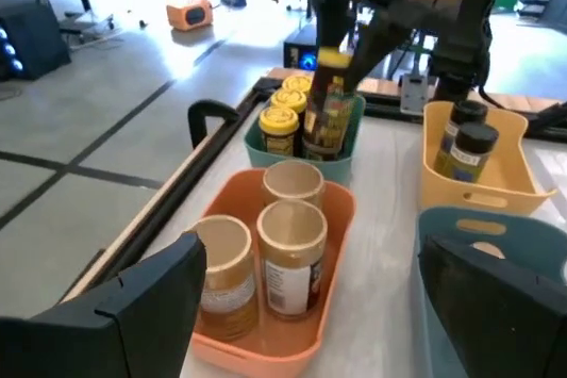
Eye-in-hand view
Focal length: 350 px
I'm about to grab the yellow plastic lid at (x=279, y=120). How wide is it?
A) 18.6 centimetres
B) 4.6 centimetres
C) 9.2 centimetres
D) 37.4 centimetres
B
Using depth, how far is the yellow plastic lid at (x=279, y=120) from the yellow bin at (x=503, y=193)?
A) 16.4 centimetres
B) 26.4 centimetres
B
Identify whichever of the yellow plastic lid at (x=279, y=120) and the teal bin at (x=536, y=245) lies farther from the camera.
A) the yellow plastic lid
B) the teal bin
A
